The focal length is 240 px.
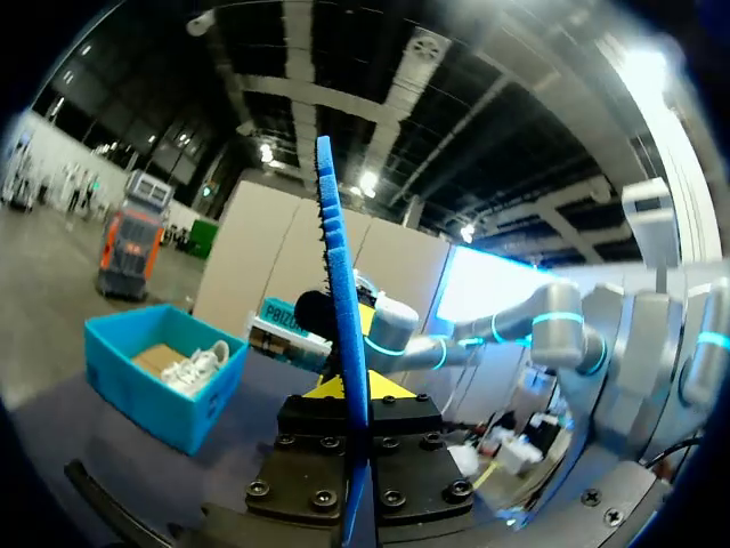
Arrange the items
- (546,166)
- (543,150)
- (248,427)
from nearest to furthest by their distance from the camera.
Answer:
(248,427) < (543,150) < (546,166)

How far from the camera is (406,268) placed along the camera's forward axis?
7.410ft

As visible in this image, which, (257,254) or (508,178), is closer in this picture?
(257,254)

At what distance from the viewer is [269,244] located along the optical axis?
92.07 inches

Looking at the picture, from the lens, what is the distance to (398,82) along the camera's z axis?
3509 millimetres

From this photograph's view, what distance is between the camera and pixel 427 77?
3.188 metres

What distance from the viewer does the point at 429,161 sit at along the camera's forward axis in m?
5.688

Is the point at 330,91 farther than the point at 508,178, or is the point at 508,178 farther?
the point at 508,178

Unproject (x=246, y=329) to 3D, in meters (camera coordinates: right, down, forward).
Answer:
(-0.881, 0.376, 1.659)

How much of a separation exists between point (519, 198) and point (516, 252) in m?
1.980

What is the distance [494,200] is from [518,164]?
5.388 ft

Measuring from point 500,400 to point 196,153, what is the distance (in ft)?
31.571

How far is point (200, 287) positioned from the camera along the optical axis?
227.1cm

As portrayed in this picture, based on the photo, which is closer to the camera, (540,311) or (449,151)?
(540,311)

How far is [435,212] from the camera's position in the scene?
7.588 m

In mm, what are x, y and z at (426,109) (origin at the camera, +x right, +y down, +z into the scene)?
(1397, -3781, 4238)

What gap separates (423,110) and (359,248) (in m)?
4.229

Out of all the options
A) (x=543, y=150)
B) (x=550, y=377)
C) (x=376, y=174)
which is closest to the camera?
(x=550, y=377)

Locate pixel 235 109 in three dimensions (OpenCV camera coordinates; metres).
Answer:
(-3.647, -4.889, 4.897)

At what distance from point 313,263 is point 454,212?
6.356 meters

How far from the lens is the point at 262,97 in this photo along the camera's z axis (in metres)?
4.833

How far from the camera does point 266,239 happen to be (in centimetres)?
234.2

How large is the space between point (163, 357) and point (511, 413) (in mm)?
3010
